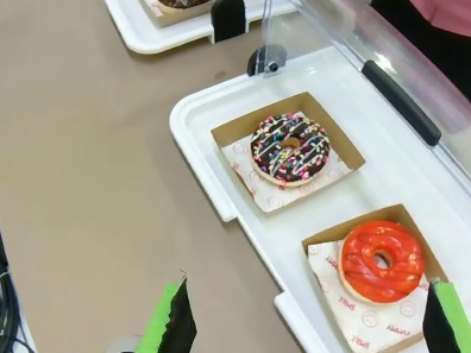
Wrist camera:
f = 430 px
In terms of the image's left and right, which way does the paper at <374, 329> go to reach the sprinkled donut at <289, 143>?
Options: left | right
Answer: left
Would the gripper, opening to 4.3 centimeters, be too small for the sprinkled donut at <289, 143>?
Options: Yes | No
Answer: Yes
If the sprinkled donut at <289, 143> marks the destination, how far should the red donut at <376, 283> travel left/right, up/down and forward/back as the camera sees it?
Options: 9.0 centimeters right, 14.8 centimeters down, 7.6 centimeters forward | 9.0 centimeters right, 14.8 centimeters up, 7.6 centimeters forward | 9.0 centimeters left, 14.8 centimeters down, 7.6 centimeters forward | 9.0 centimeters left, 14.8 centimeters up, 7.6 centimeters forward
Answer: 9.0 centimeters left, 14.8 centimeters up, 7.6 centimeters forward
